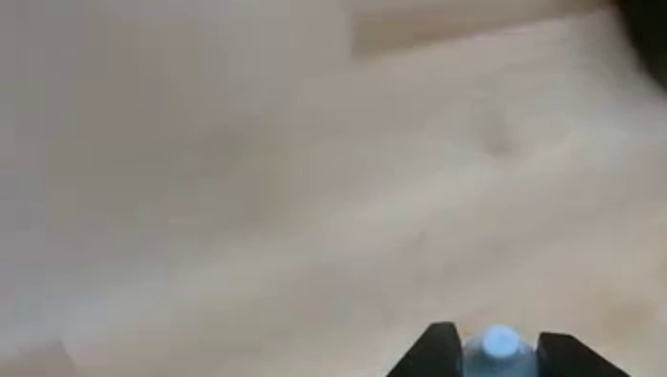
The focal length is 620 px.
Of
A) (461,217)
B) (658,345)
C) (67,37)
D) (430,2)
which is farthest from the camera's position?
(658,345)

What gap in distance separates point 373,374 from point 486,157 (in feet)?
0.247

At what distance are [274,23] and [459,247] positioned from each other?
86mm

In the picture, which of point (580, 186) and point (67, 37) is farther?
point (580, 186)

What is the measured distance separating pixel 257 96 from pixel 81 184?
42mm

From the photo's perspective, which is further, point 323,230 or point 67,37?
point 323,230

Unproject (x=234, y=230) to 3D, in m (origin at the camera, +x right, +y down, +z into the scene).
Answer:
(-0.023, 0.011, 0.158)

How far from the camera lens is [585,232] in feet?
0.699

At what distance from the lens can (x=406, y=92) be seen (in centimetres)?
16.6

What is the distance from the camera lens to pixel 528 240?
0.660 ft

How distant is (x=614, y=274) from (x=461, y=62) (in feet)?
0.382

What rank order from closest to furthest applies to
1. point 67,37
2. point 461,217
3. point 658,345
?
point 67,37, point 461,217, point 658,345

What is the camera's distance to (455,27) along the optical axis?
0.548 feet

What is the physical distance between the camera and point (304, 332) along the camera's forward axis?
0.174 meters

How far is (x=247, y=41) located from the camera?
147 millimetres

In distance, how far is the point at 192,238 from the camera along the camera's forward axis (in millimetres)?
154

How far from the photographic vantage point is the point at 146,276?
15.2 cm

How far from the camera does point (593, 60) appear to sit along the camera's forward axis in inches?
7.51

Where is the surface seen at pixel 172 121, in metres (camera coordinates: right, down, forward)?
(-0.034, -0.014, 0.145)

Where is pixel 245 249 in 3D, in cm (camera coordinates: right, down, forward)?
(-2.1, 1.6, 16.0)

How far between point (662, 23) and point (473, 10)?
6.1cm

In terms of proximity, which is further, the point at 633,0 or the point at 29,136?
the point at 633,0

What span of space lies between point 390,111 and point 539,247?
7.9 cm
